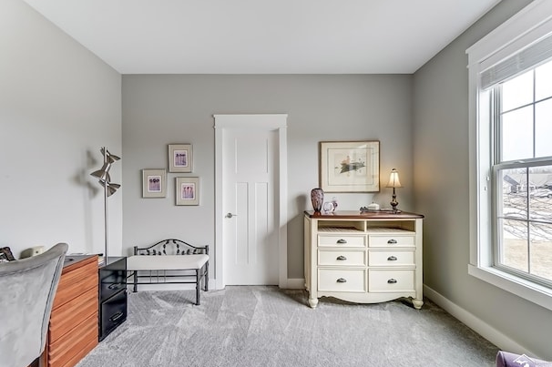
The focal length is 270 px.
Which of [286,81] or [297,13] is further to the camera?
[286,81]

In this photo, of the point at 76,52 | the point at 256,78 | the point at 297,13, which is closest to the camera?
the point at 297,13

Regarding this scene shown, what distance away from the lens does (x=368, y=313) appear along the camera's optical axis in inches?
100

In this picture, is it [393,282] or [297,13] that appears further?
[393,282]

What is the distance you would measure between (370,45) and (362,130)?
0.99 m

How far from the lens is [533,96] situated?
6.01 ft

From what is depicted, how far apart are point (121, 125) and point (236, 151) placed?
141 cm

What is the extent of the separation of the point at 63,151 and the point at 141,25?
1.29m

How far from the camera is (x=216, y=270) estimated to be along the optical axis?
3.21 meters

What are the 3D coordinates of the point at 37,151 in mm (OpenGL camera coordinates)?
(-1855, 248, -2083)

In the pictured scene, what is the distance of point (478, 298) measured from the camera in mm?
2209

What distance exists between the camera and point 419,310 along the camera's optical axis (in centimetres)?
260

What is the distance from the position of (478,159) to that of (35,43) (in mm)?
3626

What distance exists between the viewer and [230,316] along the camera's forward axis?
8.27 ft

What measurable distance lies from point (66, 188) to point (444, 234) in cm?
360

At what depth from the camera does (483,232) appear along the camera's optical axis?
2178mm

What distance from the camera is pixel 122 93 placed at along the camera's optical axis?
324 centimetres

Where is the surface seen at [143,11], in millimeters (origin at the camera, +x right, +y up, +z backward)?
(-1028, 1335, -2082)

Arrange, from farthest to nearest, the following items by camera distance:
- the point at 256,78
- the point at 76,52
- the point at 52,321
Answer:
the point at 256,78 → the point at 76,52 → the point at 52,321

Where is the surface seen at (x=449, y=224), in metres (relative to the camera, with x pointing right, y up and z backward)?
(1.68, -0.40, -2.57)

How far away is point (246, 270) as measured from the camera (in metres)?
3.31

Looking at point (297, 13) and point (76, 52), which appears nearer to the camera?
point (297, 13)

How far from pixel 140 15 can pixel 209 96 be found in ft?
3.92
